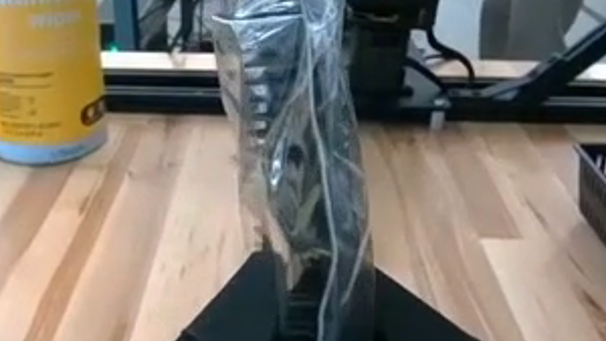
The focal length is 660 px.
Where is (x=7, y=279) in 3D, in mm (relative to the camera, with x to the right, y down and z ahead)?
(-188, 69, 400)

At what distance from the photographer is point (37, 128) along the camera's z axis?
51.7cm

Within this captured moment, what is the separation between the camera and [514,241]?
0.469 metres

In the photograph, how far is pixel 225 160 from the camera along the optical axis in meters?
0.560

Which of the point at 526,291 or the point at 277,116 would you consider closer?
the point at 277,116

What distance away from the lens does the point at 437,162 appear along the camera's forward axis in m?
0.574

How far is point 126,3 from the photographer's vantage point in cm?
167.4

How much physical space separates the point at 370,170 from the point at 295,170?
18.64 inches

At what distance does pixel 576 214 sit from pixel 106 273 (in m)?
0.344

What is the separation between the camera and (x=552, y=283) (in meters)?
0.428

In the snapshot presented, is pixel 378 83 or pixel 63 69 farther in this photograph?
pixel 378 83

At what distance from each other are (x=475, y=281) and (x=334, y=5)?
1.198 feet

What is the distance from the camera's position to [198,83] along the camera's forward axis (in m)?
0.677

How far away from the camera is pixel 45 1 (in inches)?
18.80

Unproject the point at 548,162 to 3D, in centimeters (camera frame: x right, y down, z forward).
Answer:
(21.0, -0.7, 58.3)

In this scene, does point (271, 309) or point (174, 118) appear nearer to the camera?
point (271, 309)

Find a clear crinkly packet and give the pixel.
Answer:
(291,118)
